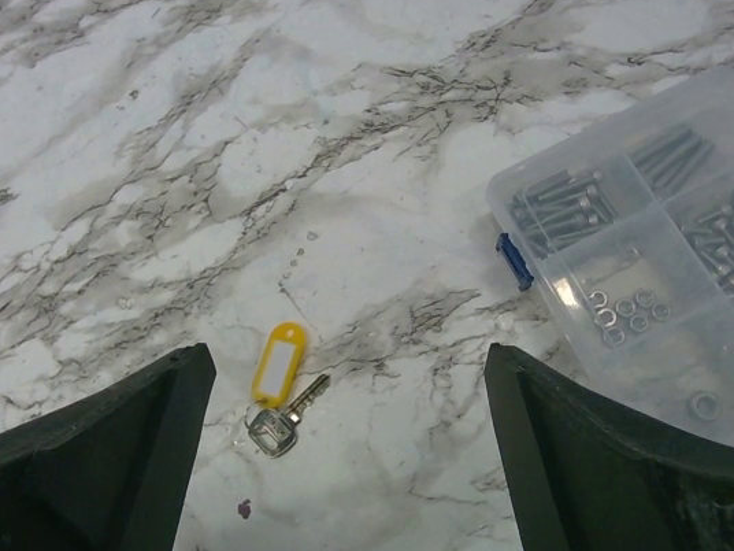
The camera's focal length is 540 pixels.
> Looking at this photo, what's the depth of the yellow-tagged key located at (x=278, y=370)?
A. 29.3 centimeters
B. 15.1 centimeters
A
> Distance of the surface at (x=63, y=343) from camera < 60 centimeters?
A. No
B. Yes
B
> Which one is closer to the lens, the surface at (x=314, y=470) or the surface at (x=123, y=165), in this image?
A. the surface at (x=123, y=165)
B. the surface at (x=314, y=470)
B
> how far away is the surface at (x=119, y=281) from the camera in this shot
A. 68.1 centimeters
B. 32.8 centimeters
B
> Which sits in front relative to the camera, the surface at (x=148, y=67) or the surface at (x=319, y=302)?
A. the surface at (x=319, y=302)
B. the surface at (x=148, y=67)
A
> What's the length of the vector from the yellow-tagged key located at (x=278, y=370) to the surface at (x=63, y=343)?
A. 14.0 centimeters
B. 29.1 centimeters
A
